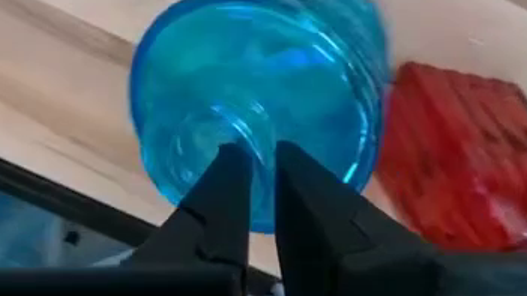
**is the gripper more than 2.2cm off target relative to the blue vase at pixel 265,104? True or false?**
false

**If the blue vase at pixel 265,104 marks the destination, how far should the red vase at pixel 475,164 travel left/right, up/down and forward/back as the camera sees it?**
left 8cm / up 2cm / back 5cm

